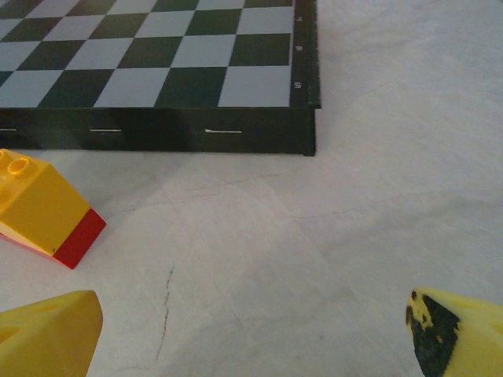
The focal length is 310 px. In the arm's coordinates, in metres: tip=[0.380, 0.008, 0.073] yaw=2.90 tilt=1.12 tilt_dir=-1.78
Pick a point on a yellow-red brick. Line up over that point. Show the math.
Yellow-red brick: pixel (44, 210)
Going straight down, the gripper lands at: (262, 346)
Error right in the picture ≈ -0.100 m
Error up in the picture ≈ 0.052 m
Picture right, in the arm's axes = (cos(yaw), sin(yaw)) = (cos(2.90), sin(2.90)) = (-0.971, 0.239)
Picture up, in the arm's axes = (-sin(yaw), cos(yaw)) = (-0.239, -0.971)
Move = error right × picture right + error up × picture up = -0.100 × (-0.971, 0.239) + 0.052 × (-0.239, -0.971) = (0.085, -0.074) m
Goal = tip + move = (0.380, 0.008) + (0.085, -0.074) = (0.465, -0.066) m
Length of the move = √(0.085² + (-0.074)²) = 0.113 m
Lined up already (within 0.02 m)? 0.113 ≥ 0.02, so no
